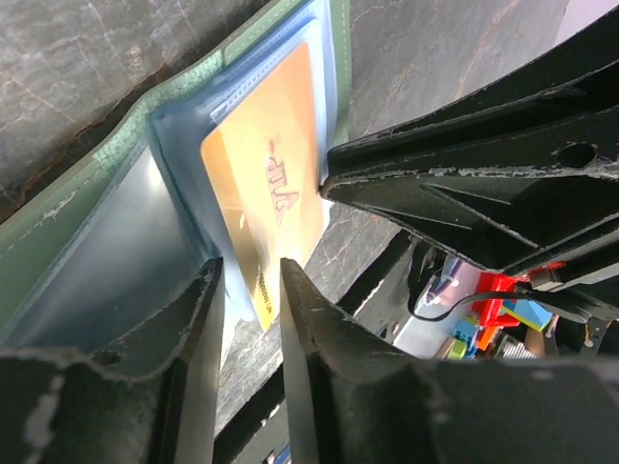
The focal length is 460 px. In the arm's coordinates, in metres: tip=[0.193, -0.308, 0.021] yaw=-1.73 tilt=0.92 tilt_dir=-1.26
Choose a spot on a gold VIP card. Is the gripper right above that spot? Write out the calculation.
Gold VIP card: at (261, 147)
Spot straight below the gripper: (251, 269)
Gap right in the image ≈ 0.005 m
Gap up in the image ≈ 0.041 m
Image right, in the arm's axes = (cos(yaw), sin(yaw)) = (cos(-1.73), sin(-1.73)) = (-0.159, -0.987)
Image up, in the arm's axes = (-sin(yaw), cos(yaw)) = (0.987, -0.159)
Move = gap right · image right + gap up · image up = 0.005 · (-0.159, -0.987) + 0.041 · (0.987, -0.159) = (0.040, -0.011) m
Goal = tip + move = (0.193, -0.308) + (0.040, -0.011) = (0.233, -0.319) m
Length of the move = √(0.040² + (-0.011)²) = 0.041 m
Lined up (within 0.02 m)? 0.041 ≥ 0.02, so no
